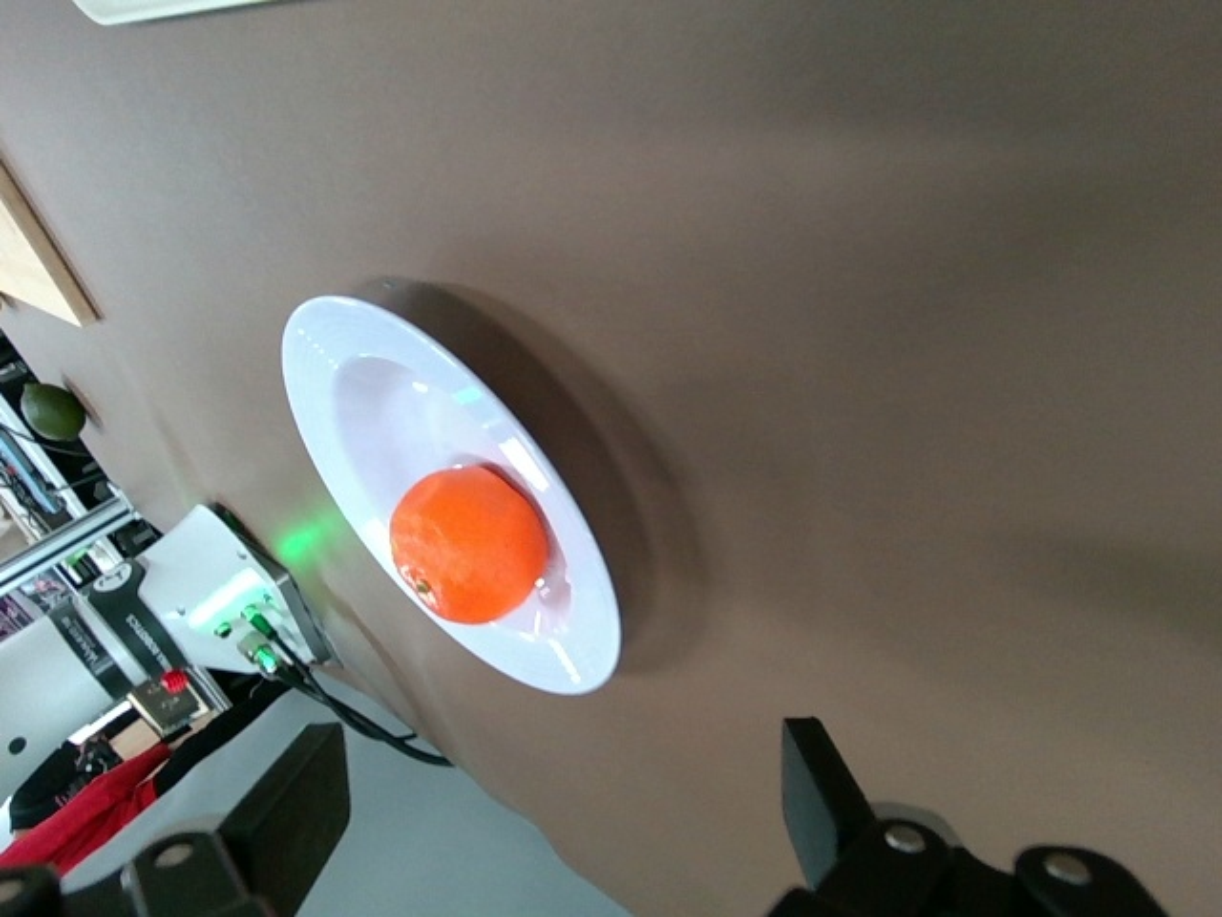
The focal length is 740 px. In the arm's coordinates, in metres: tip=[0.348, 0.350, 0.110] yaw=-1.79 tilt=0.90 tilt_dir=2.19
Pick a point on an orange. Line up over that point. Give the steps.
Orange: at (468, 539)
Going straight down, the gripper lands at: (810, 467)
Offset right in the image ≈ -0.122 m
Offset up in the image ≈ -0.081 m
Image right, in the arm's axes = (cos(yaw), sin(yaw)) = (cos(-1.79), sin(-1.79)) = (-0.217, -0.976)
Image up, in the arm's axes = (-sin(yaw), cos(yaw)) = (0.976, -0.217)
Move = offset right * image right + offset up * image up = -0.122 * (-0.217, -0.976) + (-0.081) * (0.976, -0.217) = (-0.053, 0.137) m
Target = tip + move = (0.348, 0.350) + (-0.053, 0.137) = (0.295, 0.487) m
Distance to move = sqrt((-0.053)^2 + 0.137^2) = 0.147 m
Lined up before the move (within 0.02 m)? 0.147 >= 0.02, so no
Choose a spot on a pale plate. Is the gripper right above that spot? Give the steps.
Pale plate: at (388, 409)
Going straight down, the gripper lands at: (810, 467)
Offset right in the image ≈ -0.207 m
Offset up in the image ≈ -0.069 m (as if seen from straight overhead; perspective puts the point's pixel above the landing spot)
Image right, in the arm's axes = (cos(yaw), sin(yaw)) = (cos(-1.79), sin(-1.79)) = (-0.217, -0.976)
Image up, in the arm's axes = (-sin(yaw), cos(yaw)) = (0.976, -0.217)
Move = offset right * image right + offset up * image up = -0.207 * (-0.217, -0.976) + (-0.069) * (0.976, -0.217) = (-0.022, 0.217) m
Target = tip + move = (0.348, 0.350) + (-0.022, 0.217) = (0.326, 0.567) m
Distance to move = sqrt((-0.022)^2 + 0.217^2) = 0.218 m
Lined up (within 0.02 m)? 0.218 >= 0.02, so no
